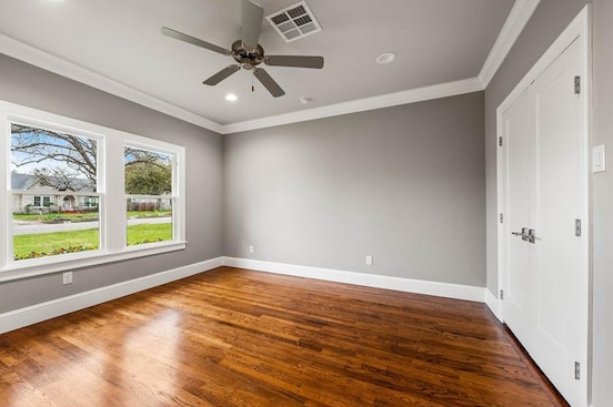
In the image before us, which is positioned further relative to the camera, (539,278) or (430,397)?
(539,278)

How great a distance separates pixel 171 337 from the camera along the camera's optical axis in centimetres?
218

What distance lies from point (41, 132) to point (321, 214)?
3.57 m

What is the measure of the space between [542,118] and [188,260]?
15.2ft

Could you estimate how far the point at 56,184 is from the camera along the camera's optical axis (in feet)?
8.82

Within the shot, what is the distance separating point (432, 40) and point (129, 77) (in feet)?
11.1

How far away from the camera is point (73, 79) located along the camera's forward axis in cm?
276

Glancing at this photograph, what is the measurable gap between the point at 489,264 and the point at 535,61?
213 centimetres

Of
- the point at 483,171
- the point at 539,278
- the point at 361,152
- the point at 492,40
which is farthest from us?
the point at 361,152

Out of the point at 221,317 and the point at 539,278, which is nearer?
the point at 539,278

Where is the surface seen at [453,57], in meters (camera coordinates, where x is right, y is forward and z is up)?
(1.53, 2.69, 1.52)

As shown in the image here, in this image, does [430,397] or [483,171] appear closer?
[430,397]

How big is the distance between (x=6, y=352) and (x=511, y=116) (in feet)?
15.8

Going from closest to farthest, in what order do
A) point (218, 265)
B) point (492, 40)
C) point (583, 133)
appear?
point (583, 133) → point (492, 40) → point (218, 265)

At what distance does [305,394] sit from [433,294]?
8.02 ft

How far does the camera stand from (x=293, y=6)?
1931 millimetres

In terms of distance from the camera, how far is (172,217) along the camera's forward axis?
13.2 feet

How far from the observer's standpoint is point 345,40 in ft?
7.80

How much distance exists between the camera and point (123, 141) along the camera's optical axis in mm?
3234

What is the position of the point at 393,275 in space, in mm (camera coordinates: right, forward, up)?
(1226, 3532, -1036)

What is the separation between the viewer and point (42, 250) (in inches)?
101

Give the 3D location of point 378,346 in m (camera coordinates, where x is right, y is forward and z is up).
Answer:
(0.61, 2.11, -1.23)

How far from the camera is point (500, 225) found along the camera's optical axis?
262 cm
